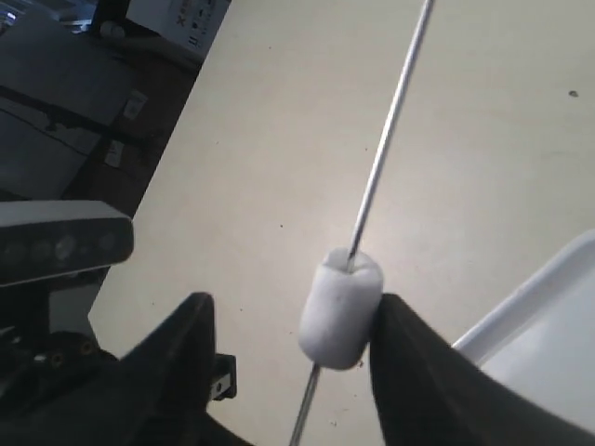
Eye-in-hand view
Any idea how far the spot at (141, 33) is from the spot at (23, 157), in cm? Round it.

60

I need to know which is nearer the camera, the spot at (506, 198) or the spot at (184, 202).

spot at (506, 198)

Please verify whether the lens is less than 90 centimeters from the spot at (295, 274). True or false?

True

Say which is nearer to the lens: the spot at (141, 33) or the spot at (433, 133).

spot at (433, 133)

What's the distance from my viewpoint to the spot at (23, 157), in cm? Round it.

163

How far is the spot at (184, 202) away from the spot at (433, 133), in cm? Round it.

44

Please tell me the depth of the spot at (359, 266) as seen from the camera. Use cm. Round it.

12

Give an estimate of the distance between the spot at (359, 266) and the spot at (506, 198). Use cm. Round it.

26

